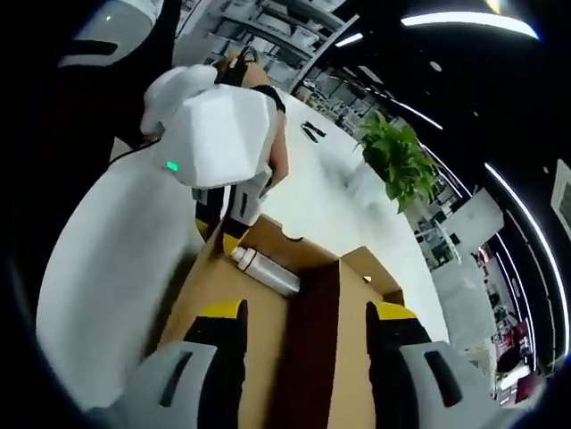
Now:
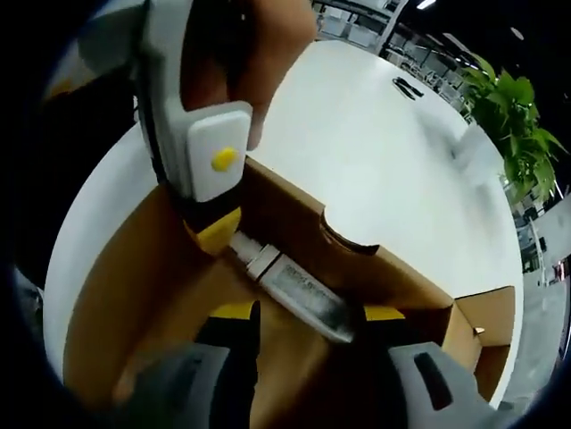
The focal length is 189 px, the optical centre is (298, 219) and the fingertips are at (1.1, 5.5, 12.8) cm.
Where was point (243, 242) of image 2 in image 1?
[236, 250]
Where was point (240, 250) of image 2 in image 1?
[234, 255]
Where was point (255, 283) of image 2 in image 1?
[243, 271]
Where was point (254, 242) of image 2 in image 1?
[241, 248]
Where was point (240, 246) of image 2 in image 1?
[234, 252]
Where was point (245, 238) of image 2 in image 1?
[235, 248]
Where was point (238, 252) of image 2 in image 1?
[233, 256]
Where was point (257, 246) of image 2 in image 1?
[243, 250]
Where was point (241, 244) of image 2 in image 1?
[235, 251]
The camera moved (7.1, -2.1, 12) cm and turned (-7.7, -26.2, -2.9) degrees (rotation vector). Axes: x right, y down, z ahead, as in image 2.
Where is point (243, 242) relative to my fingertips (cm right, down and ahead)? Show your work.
Match in image 1: (236, 250)
Lens distortion: small
Without the rotation = (236, 250) rotated by (7.7, 26.2, 2.9) degrees = (324, 222)
Shift in x = 324 - 243 = 81 px
Pixels from centre = 324 - 298 = 26 px
Depth = (focal length · move right - pixels from centre · move ahead) / shift = (189 · 7.1 - 26 · 12) / 81 = (1341.9 - 312) / 81 = 1029.9 / 81 = 12.7 cm
Right of the camera ≈ -3.9 cm
Down from the camera ≈ 1.6 cm
From the fingertips = (right, down, depth) - fingertips = (-3.9, 1.6, 12.7) - (1.1, 5.5, 12.8) = (-5.0, -3.9, -0.1) cm
If I closed now, would that point be between the fingertips? no
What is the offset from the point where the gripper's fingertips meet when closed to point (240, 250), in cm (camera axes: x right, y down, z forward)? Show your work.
Match in image 1: (234, 255)
Lens distortion: small
Without the rotation = (234, 255) rotated by (7.7, 26.2, 2.9) degrees = (322, 227)
Shift in x = 322 - 240 = 82 px
Pixels from centre = 322 - 298 = 24 px
Depth = (focal length · move right - pixels from centre · move ahead) / shift = (189 · 7.1 - 24 · 12) / 82 = (1341.9 - 288) / 82 = 1053.9 / 82 = 12.9 cm
Right of the camera ≈ -4.1 cm
Down from the camera ≈ 2.2 cm
From the fingertips = (right, down, depth) - fingertips = (-4.1, 2.2, 12.9) - (1.1, 5.5, 12.8) = (-5.2, -3.3, 0.1) cm
If I closed now, would that point be between the fingertips? no
